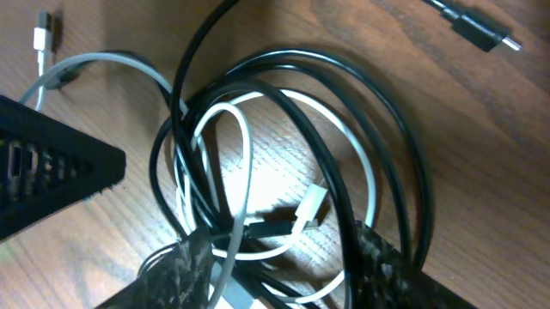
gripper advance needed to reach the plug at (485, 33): 0.052 metres.
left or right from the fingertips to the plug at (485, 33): Right.
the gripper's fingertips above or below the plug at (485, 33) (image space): Below.
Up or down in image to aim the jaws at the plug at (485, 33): Up.
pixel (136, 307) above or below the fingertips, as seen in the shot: Below.
